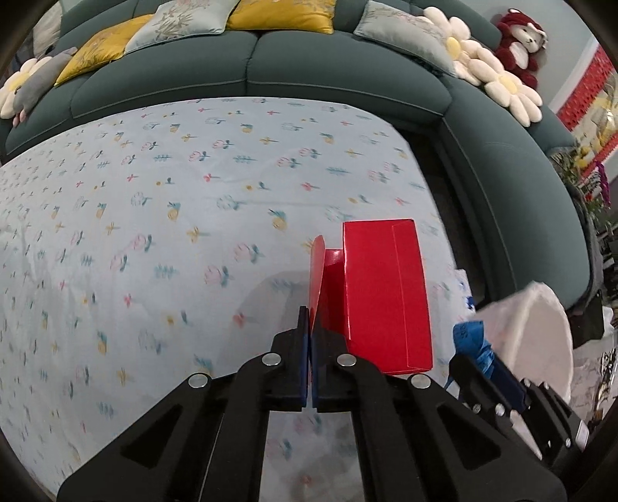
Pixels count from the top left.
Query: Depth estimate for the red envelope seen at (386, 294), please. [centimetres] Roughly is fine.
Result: About 12 centimetres.
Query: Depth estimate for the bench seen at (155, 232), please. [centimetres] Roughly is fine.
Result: About 18 centimetres.
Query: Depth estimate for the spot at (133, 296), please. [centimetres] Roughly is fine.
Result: About 15 centimetres.
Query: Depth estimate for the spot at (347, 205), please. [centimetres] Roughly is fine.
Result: About 22 centimetres.
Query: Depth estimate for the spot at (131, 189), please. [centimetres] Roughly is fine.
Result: About 19 centimetres.
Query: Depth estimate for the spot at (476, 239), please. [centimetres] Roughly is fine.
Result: About 60 centimetres.
